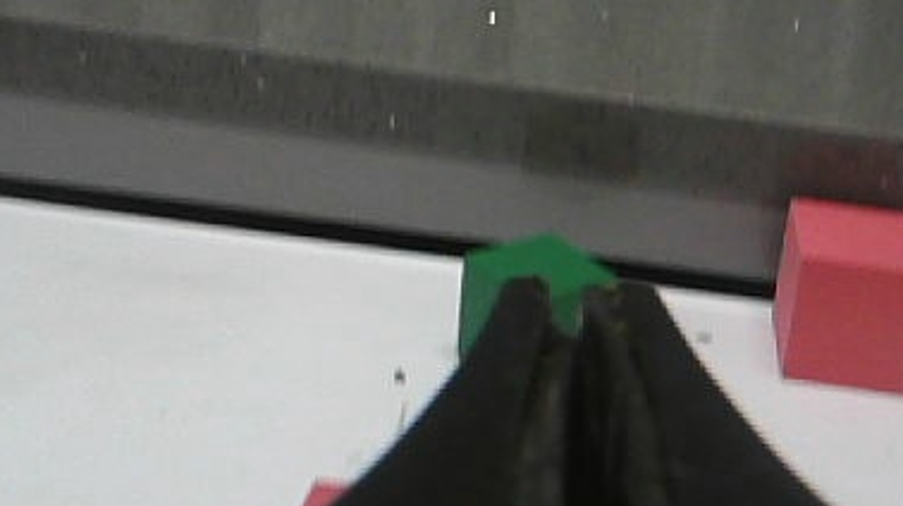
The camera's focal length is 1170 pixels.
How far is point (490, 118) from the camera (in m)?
0.59
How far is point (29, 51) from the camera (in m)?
0.60
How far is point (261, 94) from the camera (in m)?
0.59
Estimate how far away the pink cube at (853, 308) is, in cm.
54.9
